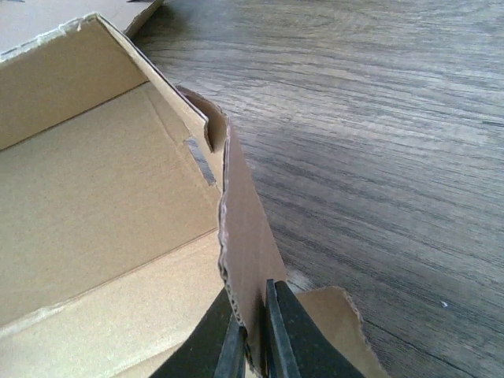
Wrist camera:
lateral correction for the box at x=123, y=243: left
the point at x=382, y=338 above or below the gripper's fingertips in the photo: below
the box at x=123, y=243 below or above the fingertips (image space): above
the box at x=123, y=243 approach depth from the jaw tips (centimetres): 7
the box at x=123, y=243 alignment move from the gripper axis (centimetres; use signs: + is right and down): [-7, 3]
